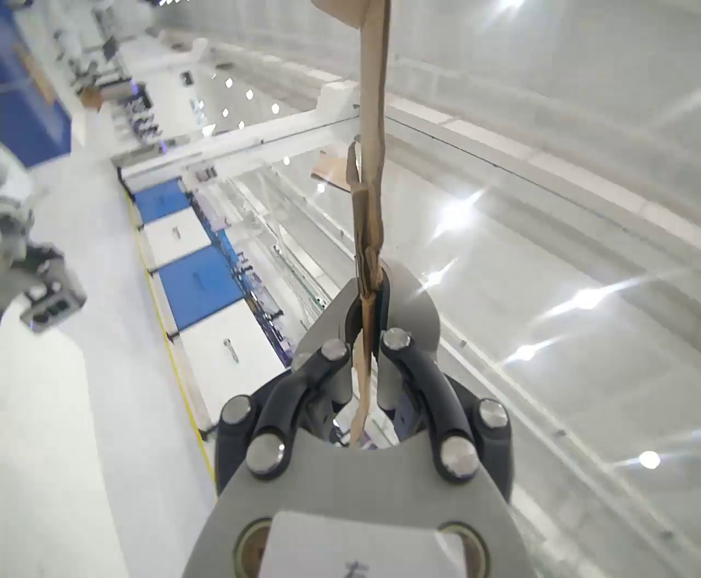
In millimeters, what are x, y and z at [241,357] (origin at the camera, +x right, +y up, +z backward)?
(-1588, -1072, -3458)

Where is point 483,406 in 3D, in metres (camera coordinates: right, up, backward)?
(0.033, -0.035, -0.071)

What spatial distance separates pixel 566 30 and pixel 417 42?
5.369 ft

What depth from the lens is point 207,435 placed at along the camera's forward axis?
283.2cm

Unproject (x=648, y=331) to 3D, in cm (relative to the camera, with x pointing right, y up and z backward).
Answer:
(337.3, -63.1, -293.6)

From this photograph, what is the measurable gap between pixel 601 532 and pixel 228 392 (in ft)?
21.053

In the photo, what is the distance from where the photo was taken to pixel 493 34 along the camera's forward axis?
8.337 ft

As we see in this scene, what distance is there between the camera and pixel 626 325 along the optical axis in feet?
10.043

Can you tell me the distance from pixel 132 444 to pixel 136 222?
437.9cm

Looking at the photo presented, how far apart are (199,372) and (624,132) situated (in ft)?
17.389

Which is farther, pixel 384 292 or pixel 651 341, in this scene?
pixel 651 341

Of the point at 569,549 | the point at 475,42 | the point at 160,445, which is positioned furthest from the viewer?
the point at 569,549

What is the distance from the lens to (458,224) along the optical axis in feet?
12.935

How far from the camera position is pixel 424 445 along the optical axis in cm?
6.0

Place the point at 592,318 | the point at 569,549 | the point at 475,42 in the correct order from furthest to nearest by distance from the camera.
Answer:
the point at 569,549 → the point at 592,318 → the point at 475,42

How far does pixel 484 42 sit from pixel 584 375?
14.354ft

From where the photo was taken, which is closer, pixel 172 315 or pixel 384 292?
pixel 384 292

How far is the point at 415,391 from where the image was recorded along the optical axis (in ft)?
0.248

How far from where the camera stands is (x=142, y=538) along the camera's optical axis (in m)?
1.279

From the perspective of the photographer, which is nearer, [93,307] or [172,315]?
[93,307]

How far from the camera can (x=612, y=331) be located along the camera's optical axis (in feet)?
10.453

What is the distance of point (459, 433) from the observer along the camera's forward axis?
0.204ft

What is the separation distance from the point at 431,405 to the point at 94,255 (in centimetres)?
393.0
